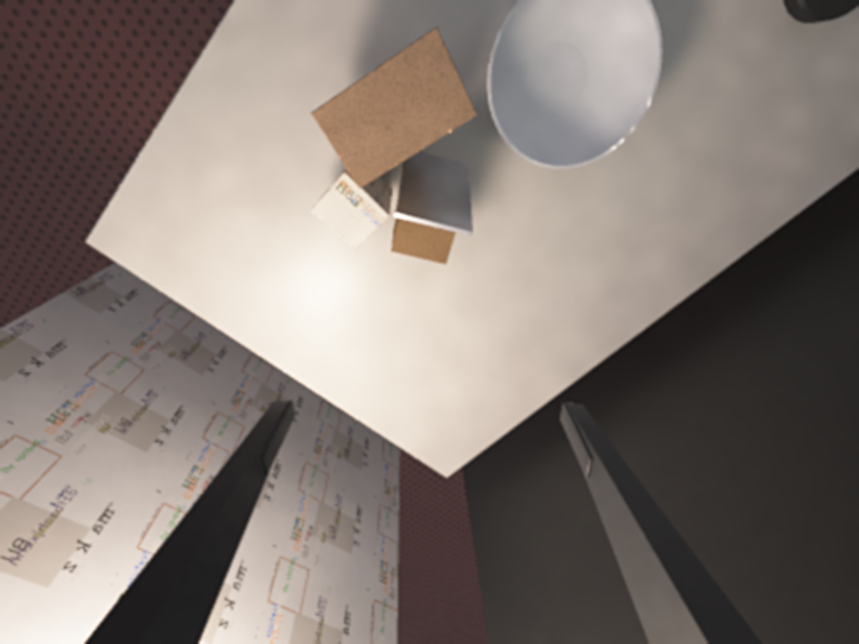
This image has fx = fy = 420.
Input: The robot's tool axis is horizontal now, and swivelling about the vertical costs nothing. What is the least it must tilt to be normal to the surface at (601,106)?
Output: 52 degrees.
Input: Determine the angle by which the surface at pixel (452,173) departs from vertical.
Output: 18 degrees.
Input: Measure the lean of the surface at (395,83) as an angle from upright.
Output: 90 degrees.
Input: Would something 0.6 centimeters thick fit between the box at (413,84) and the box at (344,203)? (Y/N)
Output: Y.
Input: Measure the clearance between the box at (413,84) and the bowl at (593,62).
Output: 3.0 centimeters.
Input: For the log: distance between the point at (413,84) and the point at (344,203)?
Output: 12.6 centimeters.
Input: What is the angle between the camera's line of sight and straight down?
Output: 29 degrees.
